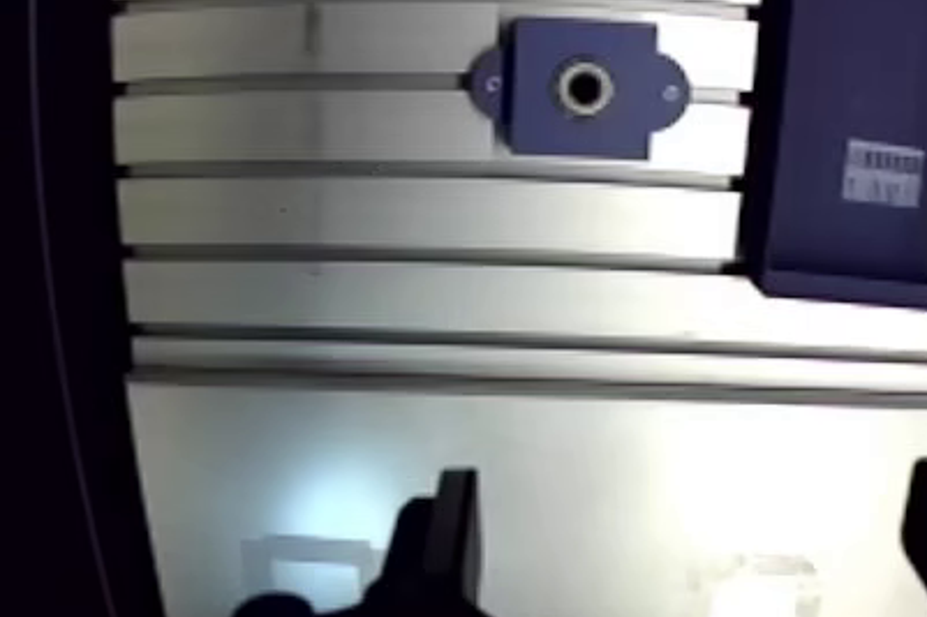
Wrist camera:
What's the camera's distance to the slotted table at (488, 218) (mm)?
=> 496 millimetres
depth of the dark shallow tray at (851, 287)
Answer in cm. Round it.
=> 49 centimetres
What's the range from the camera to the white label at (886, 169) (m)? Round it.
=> 0.48 metres
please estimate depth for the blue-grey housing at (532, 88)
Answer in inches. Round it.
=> 18 inches
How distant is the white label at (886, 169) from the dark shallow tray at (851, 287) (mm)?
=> 75 millimetres
